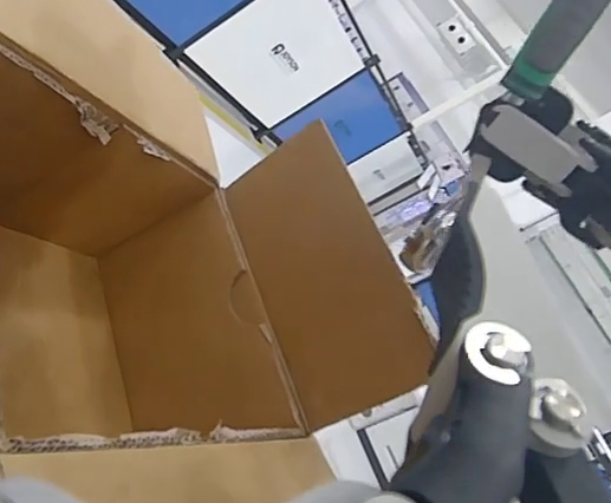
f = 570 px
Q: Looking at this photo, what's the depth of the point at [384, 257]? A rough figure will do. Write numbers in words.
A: forty-seven centimetres
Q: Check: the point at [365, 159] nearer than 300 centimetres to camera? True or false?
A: false
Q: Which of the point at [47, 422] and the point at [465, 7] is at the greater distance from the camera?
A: the point at [465, 7]
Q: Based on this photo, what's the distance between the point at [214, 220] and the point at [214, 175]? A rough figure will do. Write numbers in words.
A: four centimetres
